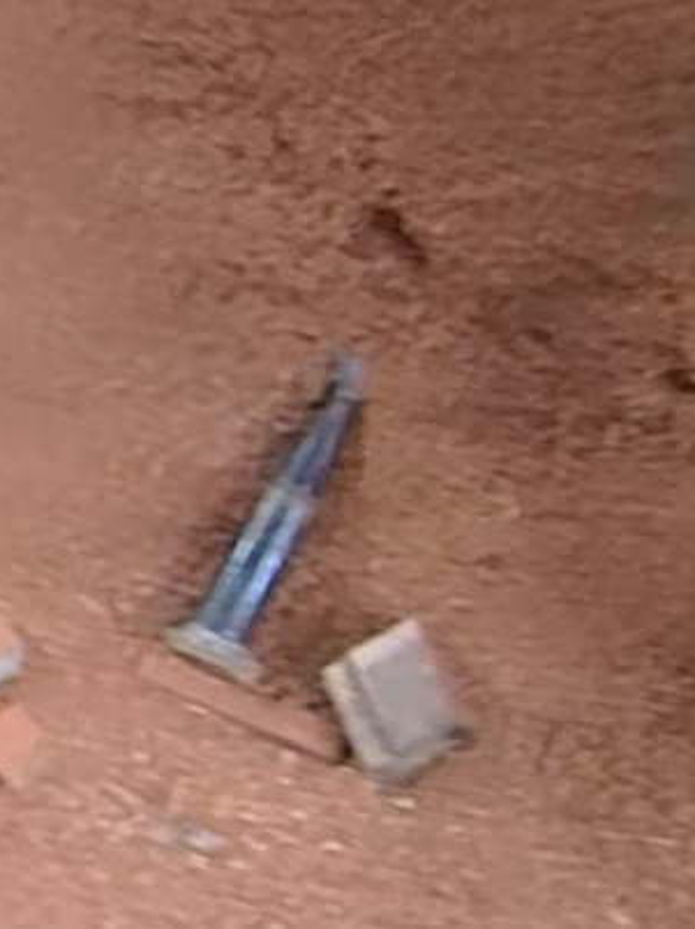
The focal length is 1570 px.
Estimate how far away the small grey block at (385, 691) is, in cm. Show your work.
Opposite edges: (364, 640), (423, 771)
Real size ≈ 7.0 cm
Size in pixels = √((423 − 364)² + (771 − 640)²) = 144 px
Distance = focal length × real size / size in pixels = 1570 × 7.0 / 144 = 76.3 cm
